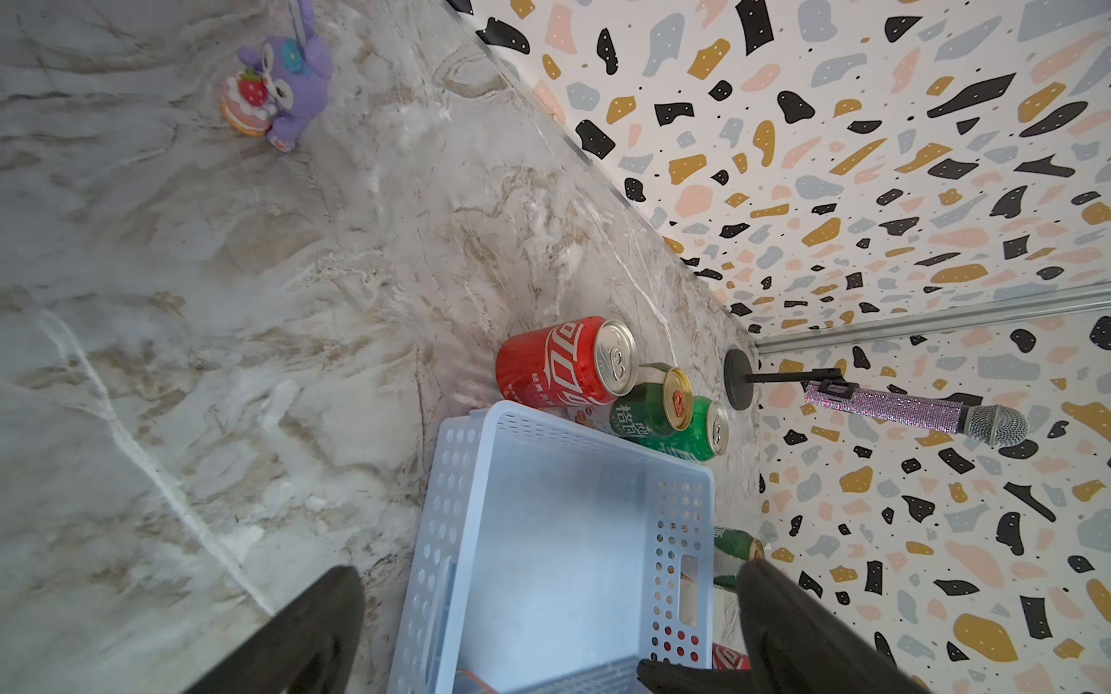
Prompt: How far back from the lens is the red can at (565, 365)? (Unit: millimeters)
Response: Estimated at 291 millimeters.

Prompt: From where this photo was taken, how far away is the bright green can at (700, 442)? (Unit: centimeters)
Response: The depth is 38.9 centimeters.

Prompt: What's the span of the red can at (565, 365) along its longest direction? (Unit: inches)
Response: 4.7 inches or so.

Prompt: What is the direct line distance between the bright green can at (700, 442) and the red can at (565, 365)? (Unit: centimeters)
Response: They're about 18.6 centimeters apart.

